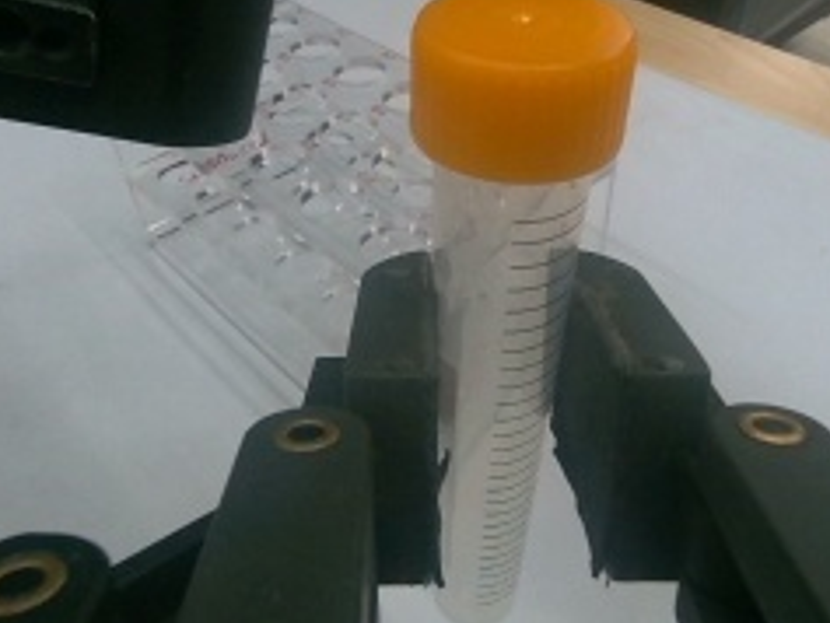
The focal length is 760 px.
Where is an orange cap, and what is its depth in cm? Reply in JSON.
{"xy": [520, 47], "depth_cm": 5.9}
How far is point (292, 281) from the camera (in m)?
0.230
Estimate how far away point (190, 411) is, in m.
0.237
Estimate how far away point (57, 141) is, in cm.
34.8
